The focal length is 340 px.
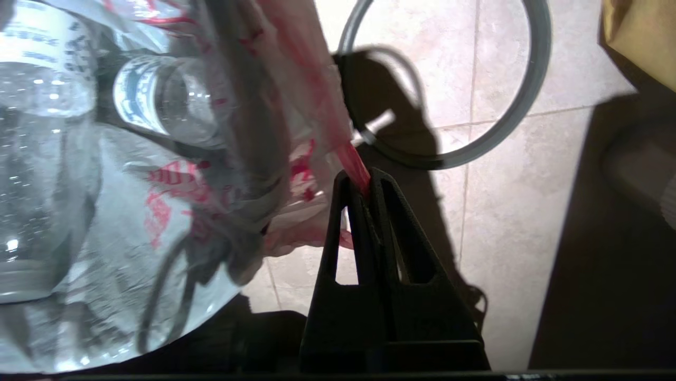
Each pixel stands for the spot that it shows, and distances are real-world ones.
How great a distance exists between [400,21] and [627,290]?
0.669 metres

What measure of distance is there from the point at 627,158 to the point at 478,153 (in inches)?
7.97

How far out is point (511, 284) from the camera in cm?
61.0

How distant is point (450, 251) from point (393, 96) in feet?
0.908

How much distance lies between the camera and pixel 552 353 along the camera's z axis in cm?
72.2

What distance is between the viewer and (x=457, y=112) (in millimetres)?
444

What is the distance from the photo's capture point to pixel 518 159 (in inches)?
19.16

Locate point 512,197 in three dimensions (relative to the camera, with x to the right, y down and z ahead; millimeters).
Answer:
(261, 6, 519)

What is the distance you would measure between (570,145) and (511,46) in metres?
0.181

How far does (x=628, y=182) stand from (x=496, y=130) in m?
0.196

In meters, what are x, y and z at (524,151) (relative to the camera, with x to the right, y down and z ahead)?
(0.261, -0.060, 0.482)

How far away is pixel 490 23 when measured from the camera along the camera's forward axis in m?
0.394

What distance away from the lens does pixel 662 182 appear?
0.421 meters

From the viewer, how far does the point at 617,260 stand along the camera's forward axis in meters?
0.608

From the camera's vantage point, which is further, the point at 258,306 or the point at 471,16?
the point at 258,306

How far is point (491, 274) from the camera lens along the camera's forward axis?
0.593 meters

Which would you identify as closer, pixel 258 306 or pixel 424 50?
pixel 424 50

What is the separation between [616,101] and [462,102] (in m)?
0.221

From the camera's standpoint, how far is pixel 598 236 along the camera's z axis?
576 mm

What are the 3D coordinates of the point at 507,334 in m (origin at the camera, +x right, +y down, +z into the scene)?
(0.332, 0.278, 0.676)

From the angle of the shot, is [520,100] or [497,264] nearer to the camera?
[520,100]
